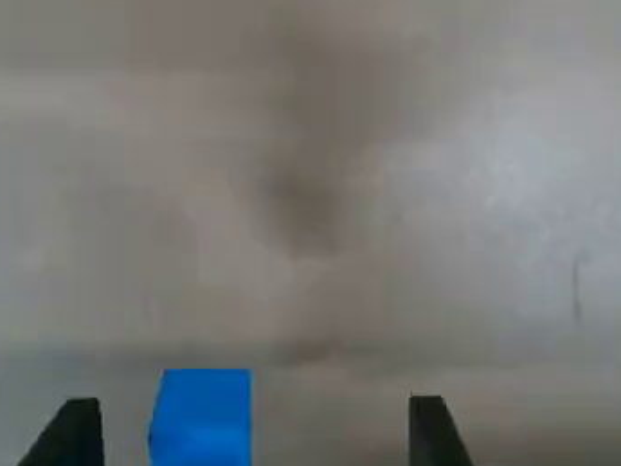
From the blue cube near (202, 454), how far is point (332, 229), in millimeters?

Straight line: 70 mm.

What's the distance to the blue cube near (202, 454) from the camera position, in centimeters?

Estimated at 13.9 cm.

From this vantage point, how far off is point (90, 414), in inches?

I'd say 5.5 in.

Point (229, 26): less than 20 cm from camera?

Yes

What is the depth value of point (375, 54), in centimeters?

I'd estimate 16.4 cm.

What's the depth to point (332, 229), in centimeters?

Estimated at 18.6 cm.

